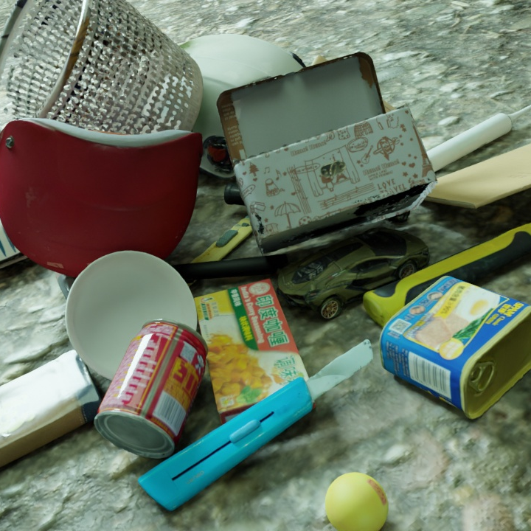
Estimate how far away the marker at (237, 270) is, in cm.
69.7
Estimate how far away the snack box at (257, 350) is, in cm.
59.3
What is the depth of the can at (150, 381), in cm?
53.9
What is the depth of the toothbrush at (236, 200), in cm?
76.6
